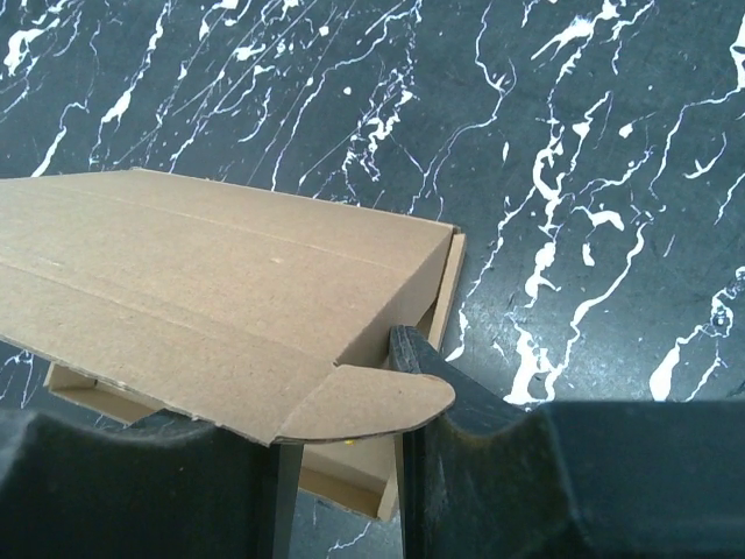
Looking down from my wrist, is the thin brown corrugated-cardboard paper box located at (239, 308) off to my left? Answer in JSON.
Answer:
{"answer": true}
